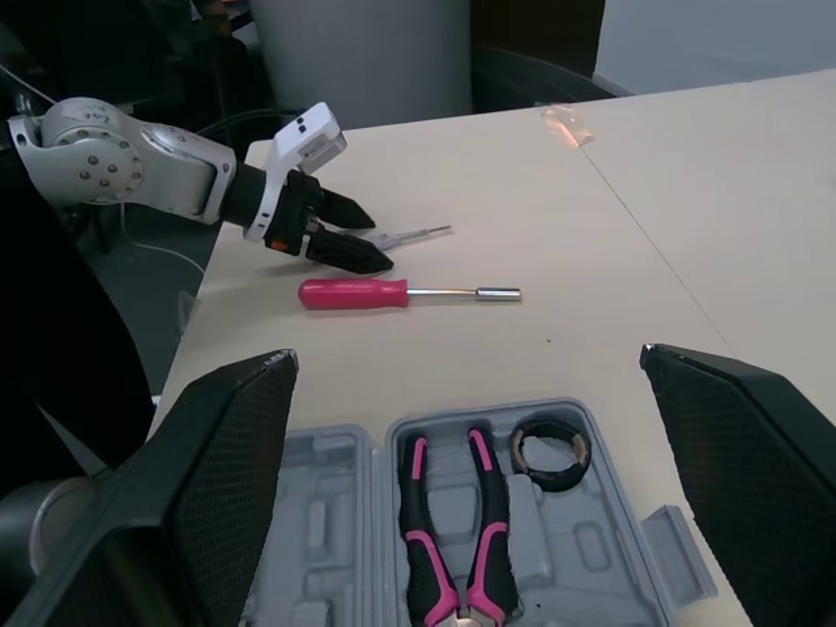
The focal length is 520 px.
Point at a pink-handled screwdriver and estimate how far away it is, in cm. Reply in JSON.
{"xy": [318, 293], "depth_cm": 41.5}
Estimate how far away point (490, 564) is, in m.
0.236
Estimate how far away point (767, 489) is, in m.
0.066
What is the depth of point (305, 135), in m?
0.395
